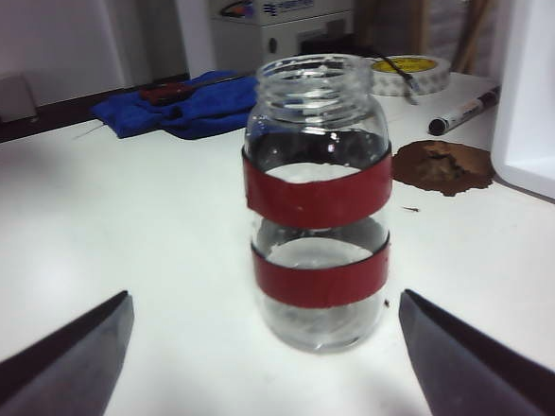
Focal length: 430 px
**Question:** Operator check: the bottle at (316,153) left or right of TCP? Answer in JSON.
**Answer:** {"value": "right"}

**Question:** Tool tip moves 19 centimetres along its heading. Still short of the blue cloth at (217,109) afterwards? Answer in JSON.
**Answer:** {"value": true}

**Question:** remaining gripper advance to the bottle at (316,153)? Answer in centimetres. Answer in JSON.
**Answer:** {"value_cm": 7.3}

